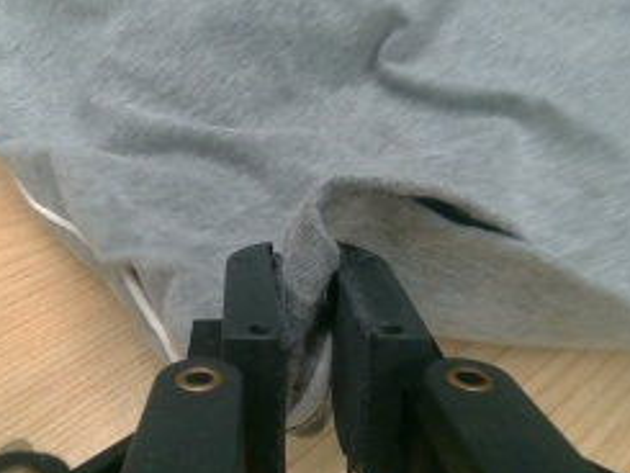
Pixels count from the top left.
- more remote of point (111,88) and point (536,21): point (536,21)
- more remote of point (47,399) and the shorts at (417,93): shorts at (417,93)
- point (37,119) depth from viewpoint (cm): 19.5
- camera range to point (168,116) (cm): 19.3
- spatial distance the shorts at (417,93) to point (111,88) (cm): 11.5
